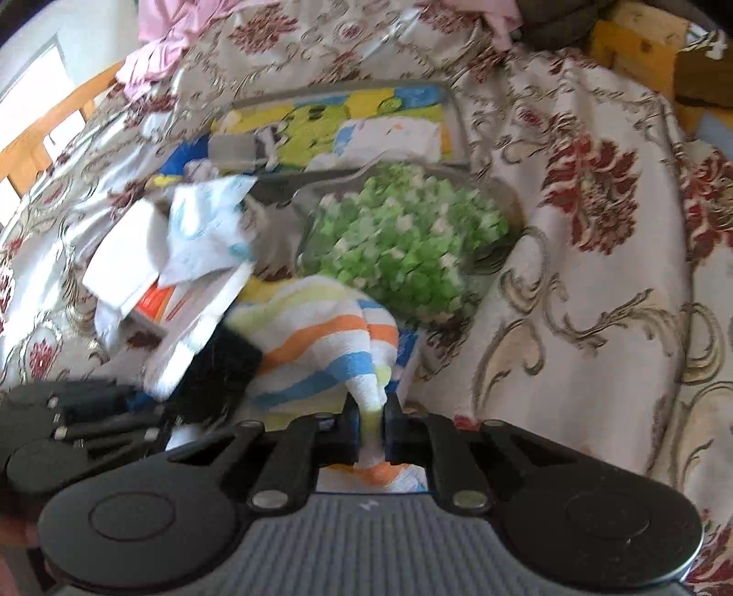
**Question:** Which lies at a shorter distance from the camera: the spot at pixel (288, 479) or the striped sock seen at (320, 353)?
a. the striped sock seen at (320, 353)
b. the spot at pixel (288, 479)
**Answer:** b.

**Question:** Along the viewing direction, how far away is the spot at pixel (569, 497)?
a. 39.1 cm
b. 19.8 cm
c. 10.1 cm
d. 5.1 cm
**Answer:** d.

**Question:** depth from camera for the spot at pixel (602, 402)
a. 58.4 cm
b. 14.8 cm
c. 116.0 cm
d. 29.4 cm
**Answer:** b.

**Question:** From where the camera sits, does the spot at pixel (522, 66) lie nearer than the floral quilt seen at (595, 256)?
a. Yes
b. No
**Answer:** b.

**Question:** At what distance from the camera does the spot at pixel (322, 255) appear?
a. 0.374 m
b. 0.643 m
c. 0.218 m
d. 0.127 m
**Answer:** c.

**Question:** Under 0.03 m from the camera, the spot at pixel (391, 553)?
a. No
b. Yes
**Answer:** a.

